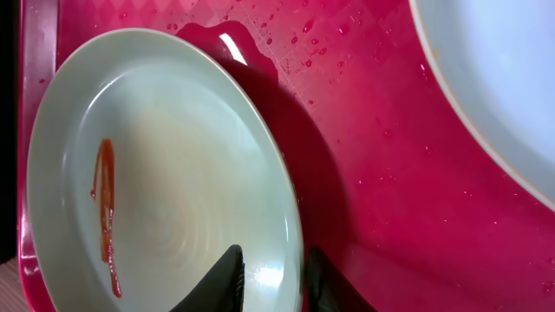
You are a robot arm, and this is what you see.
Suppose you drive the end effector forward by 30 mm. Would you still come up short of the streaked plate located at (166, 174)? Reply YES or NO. YES
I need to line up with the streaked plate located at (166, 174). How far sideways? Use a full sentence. Measured sideways from the fingers, the position of the streaked plate located at (166, 174) is 56 mm left.
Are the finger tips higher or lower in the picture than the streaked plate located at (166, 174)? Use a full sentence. In the picture, the finger tips appear lower than the streaked plate located at (166, 174).
